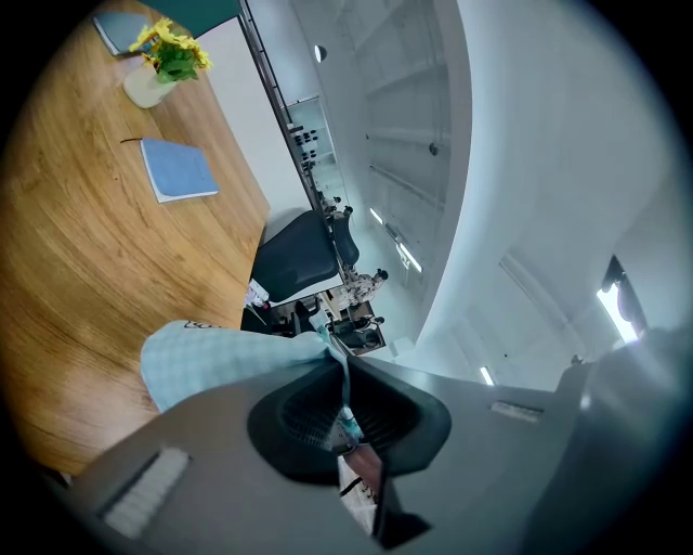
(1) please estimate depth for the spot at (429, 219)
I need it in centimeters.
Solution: 331.6
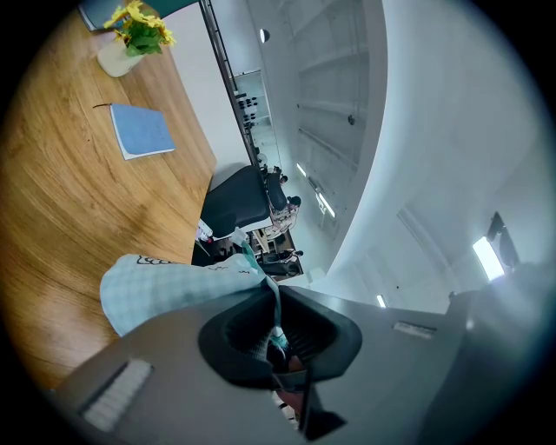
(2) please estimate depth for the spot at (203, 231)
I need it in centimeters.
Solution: 88.7
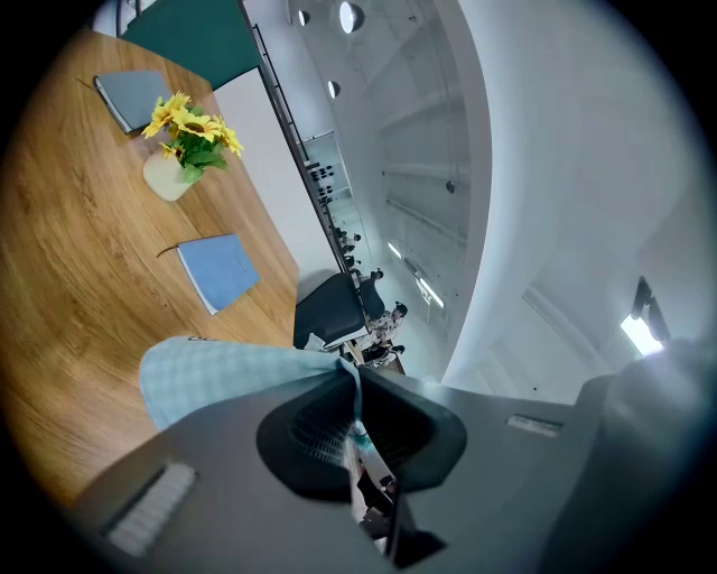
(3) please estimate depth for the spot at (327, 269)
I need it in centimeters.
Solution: 93.1
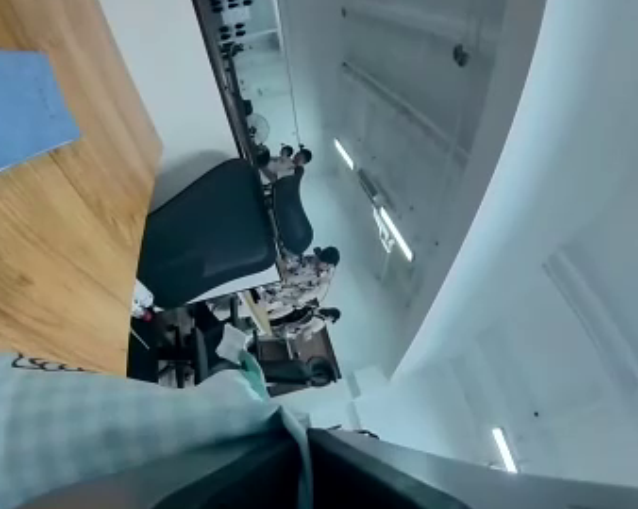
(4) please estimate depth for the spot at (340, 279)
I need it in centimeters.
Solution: 491.6
